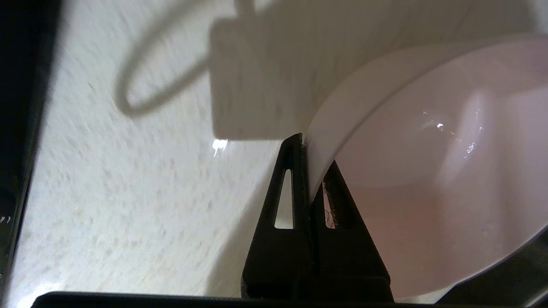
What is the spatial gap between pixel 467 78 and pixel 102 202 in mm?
234

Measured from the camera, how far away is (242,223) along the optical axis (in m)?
0.205

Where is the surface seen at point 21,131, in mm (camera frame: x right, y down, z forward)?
(-151, -15, 163)

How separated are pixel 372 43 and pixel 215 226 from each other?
6.26 inches

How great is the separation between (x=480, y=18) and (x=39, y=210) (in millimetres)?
302

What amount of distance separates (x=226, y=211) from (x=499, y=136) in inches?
6.73

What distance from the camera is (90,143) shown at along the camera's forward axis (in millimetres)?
176

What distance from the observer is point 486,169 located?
0.509ft

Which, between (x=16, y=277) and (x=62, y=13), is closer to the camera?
(x=62, y=13)

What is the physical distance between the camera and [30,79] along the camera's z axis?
6.00 inches

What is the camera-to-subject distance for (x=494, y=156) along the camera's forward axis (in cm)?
15.2

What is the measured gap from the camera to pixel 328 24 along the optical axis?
0.498 ft

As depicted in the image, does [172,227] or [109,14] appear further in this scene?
[172,227]

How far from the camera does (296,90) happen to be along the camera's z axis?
167mm

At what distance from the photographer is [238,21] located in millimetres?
150

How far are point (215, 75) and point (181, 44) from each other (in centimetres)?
2.5

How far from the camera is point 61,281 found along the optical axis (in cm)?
21.5

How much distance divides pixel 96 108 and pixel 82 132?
0.020 metres

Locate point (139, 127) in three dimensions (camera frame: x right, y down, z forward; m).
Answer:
(-0.085, -0.019, 0.174)

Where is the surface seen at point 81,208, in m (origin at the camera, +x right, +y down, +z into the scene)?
(-0.136, 0.035, 0.194)

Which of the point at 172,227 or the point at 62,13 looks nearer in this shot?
the point at 62,13
